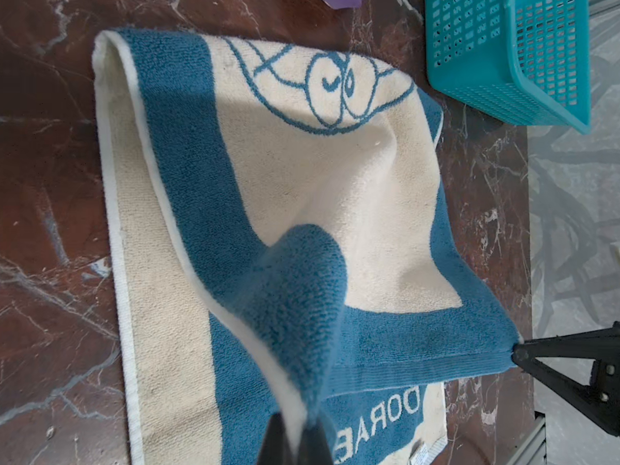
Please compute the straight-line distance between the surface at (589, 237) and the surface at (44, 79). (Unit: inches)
32.5 inches
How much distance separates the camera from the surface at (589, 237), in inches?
26.3 inches
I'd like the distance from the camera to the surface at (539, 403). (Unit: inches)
28.5 inches
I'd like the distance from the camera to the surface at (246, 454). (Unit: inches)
9.5 inches
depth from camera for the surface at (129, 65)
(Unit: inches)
7.1 inches
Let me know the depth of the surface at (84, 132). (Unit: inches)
7.1 inches
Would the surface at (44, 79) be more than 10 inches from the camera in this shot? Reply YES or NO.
NO
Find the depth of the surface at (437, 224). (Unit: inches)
14.6 inches
